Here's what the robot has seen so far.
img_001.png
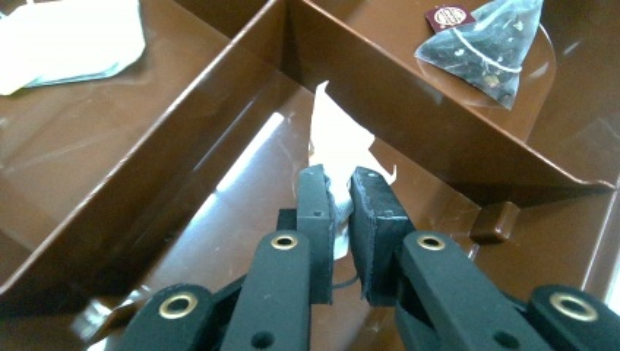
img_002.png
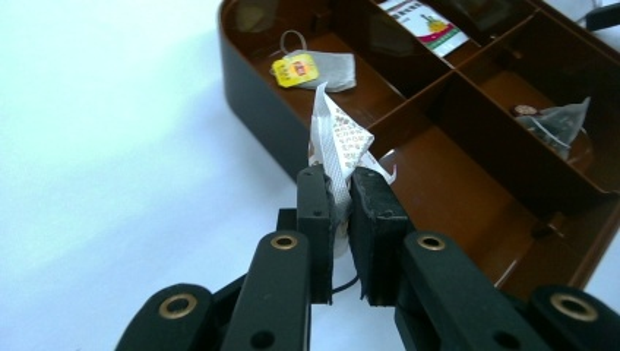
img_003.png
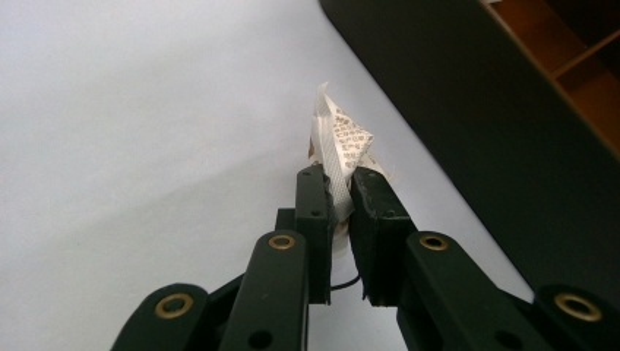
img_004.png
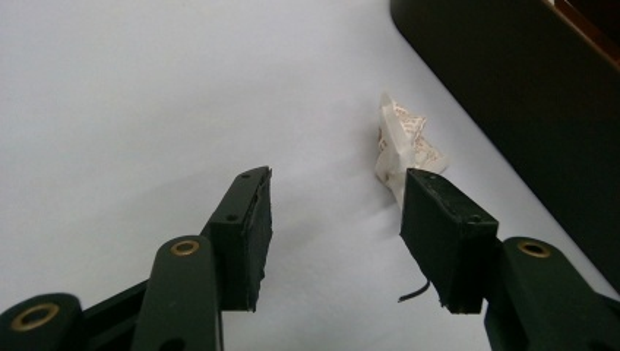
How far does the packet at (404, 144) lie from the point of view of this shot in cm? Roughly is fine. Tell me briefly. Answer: About 12 centimeters from the camera.
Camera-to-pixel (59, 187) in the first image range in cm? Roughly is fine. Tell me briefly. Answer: Approximately 13 centimeters.
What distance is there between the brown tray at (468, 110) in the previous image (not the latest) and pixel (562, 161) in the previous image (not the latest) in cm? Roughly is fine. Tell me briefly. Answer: I'd say 3 centimeters.
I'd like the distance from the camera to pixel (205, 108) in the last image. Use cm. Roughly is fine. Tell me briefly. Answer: Looks like 16 centimeters.
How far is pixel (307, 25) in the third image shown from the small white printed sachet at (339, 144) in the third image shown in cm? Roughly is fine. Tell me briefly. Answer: About 9 centimeters apart.
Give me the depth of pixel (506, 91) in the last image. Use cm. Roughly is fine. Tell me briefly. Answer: I'd estimate 15 centimeters.
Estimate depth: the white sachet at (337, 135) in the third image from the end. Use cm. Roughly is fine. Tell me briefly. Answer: It's roughly 11 centimeters from the lens.
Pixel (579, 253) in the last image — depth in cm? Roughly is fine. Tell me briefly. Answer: It's roughly 15 centimeters from the lens.
